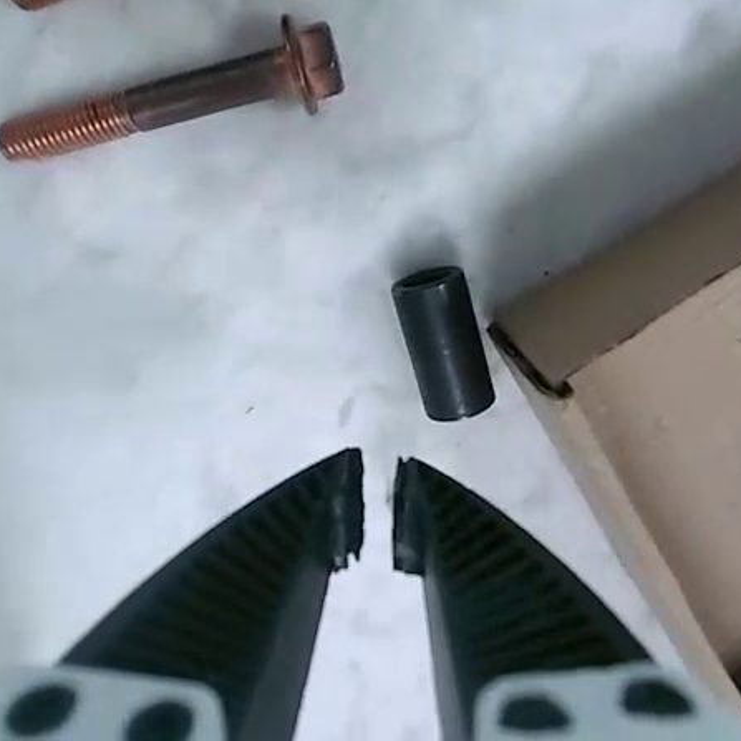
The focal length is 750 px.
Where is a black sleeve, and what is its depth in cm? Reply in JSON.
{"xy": [441, 345], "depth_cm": 17.0}
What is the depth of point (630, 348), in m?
0.191
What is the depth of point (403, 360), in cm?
18.7
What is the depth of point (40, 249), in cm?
16.6
